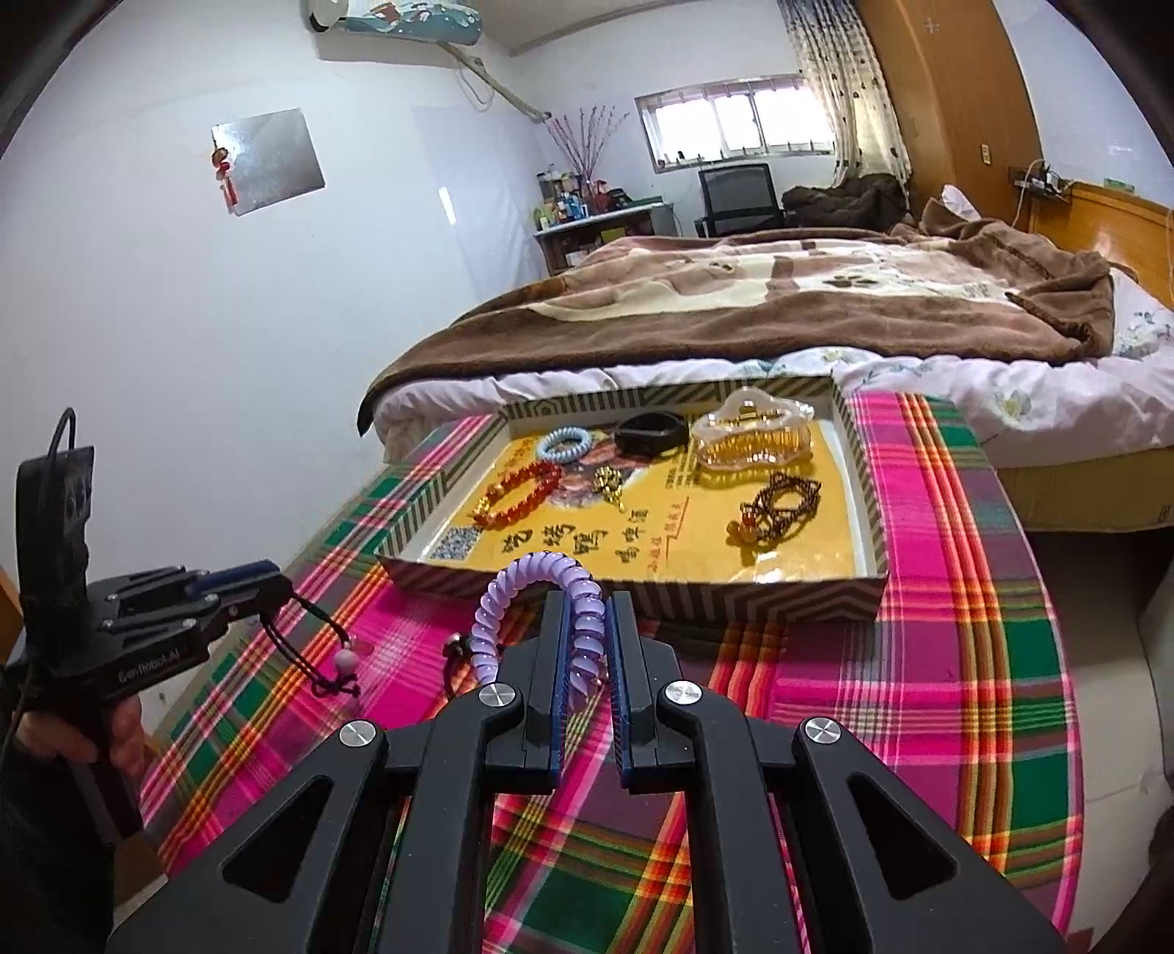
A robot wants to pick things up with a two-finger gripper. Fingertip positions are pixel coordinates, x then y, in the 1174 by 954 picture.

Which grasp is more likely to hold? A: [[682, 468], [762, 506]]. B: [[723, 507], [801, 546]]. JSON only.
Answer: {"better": "B", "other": "finger_hits_object"}

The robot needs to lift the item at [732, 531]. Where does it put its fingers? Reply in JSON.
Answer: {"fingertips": [[739, 487], [827, 536]]}

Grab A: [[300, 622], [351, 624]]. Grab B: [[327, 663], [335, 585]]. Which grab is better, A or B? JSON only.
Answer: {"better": "A", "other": "misses"}

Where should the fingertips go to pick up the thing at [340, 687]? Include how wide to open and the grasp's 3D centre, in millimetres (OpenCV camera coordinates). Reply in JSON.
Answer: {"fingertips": [[295, 674], [312, 594]], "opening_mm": 67, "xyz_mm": [-165, 82, 221]}

